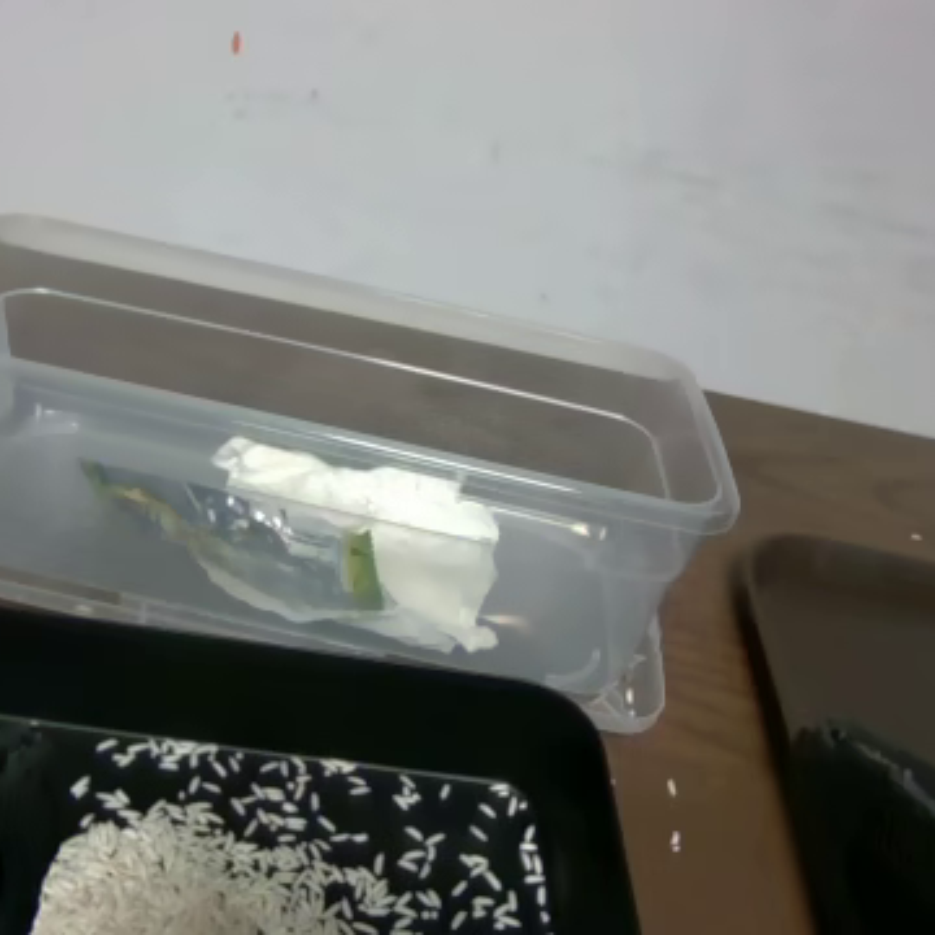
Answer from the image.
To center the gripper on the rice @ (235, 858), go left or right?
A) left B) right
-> A) left
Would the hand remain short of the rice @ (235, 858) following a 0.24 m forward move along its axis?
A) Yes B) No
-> B) No
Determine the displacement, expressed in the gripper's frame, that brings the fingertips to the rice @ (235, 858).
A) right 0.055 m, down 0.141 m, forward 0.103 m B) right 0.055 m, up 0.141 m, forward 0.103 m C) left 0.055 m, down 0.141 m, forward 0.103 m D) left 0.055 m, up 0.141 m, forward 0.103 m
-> C) left 0.055 m, down 0.141 m, forward 0.103 m
